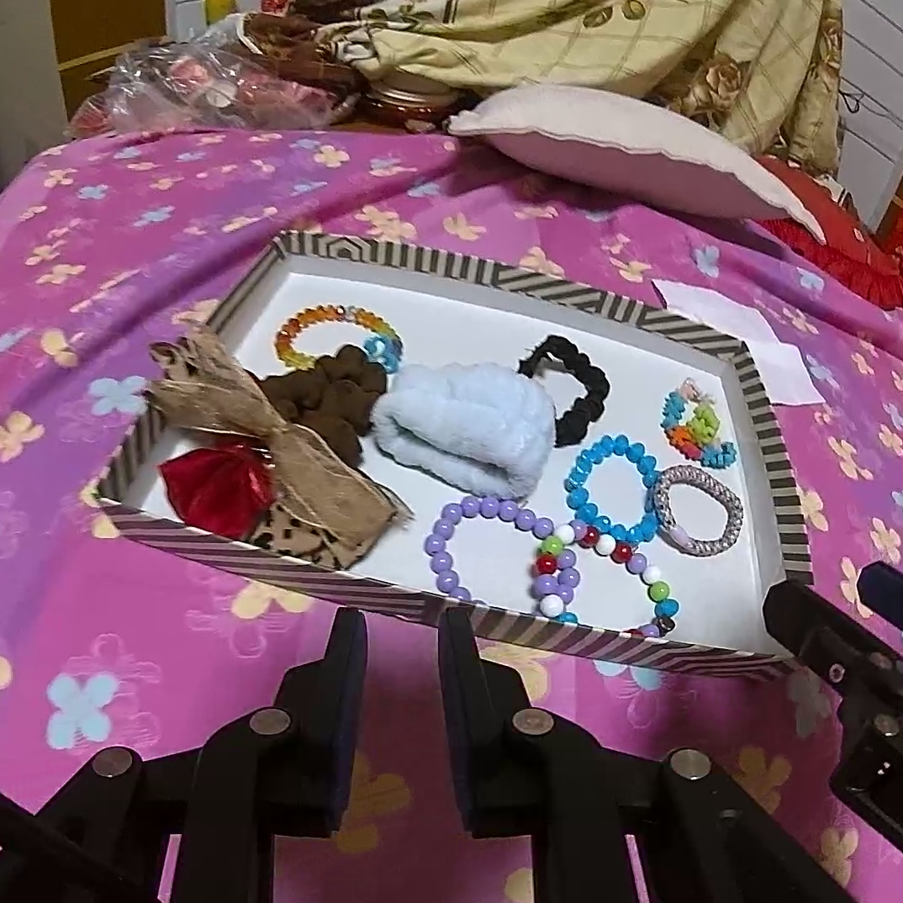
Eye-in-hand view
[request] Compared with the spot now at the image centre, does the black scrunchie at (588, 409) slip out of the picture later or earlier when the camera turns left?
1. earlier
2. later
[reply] 1
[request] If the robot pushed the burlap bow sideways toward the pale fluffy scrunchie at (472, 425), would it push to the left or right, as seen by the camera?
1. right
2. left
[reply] 1
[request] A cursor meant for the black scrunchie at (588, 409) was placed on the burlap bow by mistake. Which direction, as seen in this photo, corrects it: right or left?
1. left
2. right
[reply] 2
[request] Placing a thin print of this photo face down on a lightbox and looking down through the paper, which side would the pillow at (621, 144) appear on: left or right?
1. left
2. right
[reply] 1
